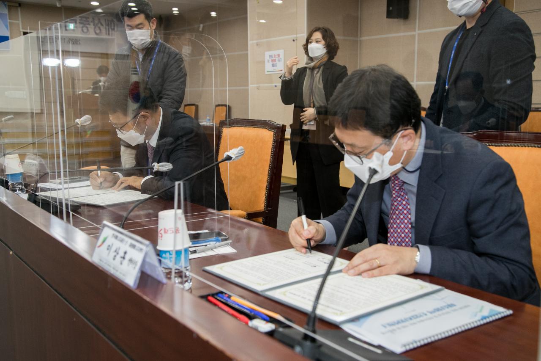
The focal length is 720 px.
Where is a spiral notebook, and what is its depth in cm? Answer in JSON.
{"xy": [424, 320], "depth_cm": 121.8}
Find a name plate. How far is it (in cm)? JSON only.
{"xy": [126, 255], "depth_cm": 130.9}
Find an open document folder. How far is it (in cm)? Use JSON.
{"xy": [305, 281], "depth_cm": 138.4}
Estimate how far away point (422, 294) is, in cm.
131.5
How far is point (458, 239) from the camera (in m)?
1.563
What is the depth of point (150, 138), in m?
1.851
